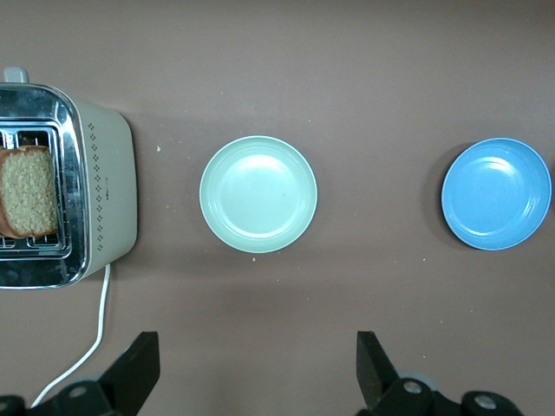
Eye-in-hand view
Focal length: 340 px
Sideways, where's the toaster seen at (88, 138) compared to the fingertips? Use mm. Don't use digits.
two hundred thirty-one millimetres left
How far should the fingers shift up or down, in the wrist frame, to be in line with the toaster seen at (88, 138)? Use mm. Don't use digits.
one hundred thirty-two millimetres up
